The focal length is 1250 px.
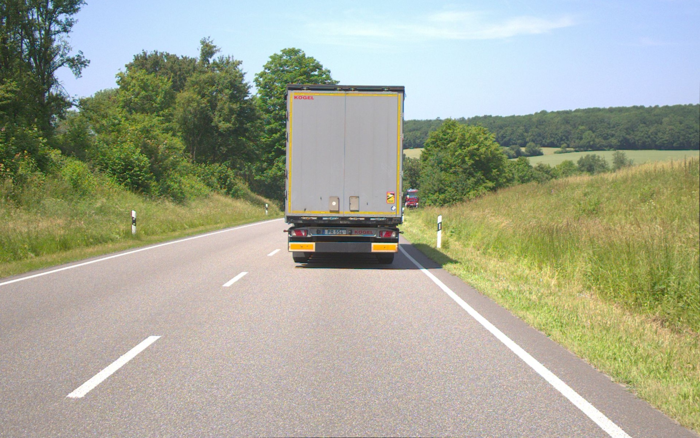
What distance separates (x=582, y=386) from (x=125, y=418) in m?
3.86

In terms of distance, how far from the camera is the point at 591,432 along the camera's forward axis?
8174 millimetres

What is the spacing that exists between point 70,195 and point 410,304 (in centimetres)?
3448

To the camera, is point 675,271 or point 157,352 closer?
point 157,352

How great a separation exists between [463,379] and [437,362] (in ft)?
3.59

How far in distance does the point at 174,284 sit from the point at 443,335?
8468 millimetres

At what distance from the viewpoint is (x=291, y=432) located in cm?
819

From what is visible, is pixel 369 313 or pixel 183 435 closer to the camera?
pixel 183 435

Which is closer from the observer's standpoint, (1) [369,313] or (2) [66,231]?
(1) [369,313]

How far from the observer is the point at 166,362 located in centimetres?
1145

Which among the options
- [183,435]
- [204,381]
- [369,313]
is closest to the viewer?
[183,435]

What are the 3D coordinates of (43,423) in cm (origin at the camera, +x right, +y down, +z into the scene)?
(-203, 139, 833)

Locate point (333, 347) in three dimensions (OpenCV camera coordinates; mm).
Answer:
(-144, 1359, 12861)

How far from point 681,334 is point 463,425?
722 cm

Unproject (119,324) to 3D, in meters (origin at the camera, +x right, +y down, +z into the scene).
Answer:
(-2.73, 1.30, 14.91)

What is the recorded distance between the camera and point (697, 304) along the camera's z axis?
15.0 metres

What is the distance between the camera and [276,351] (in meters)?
12.5

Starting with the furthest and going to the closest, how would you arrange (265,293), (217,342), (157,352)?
(265,293) → (217,342) → (157,352)

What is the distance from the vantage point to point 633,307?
1797cm

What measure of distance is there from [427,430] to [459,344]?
5117 mm

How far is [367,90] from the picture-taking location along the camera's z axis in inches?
1027

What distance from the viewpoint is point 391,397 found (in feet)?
32.0

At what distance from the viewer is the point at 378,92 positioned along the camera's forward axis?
85.6 ft
